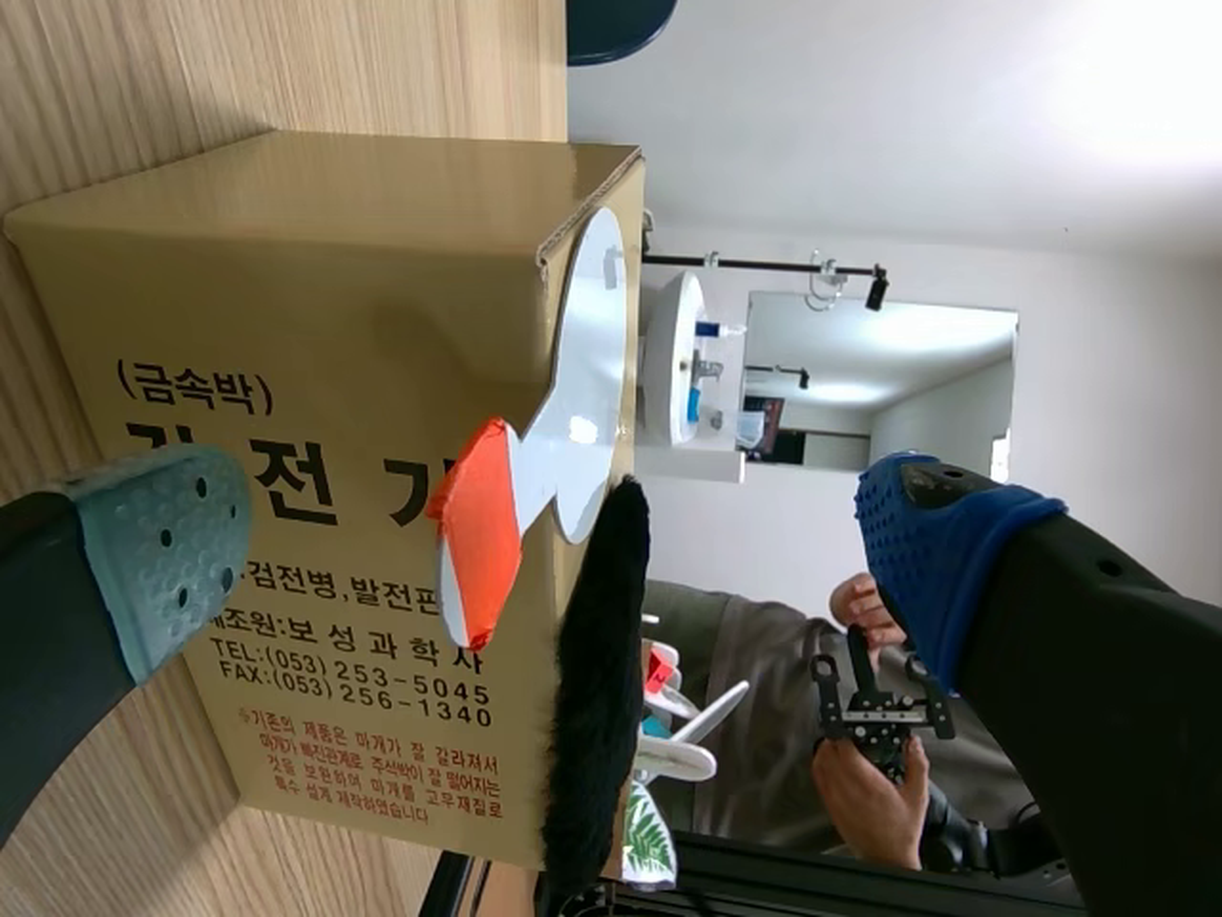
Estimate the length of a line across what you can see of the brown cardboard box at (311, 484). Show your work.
Actual span ≈ 19.0 cm
Edge pixels: (297, 813), (327, 134)
Apparent span = √((327 - 297)² + (813 - 134)²) = 680 px
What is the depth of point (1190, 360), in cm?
239.9
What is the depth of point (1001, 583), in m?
0.085
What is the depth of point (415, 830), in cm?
20.6
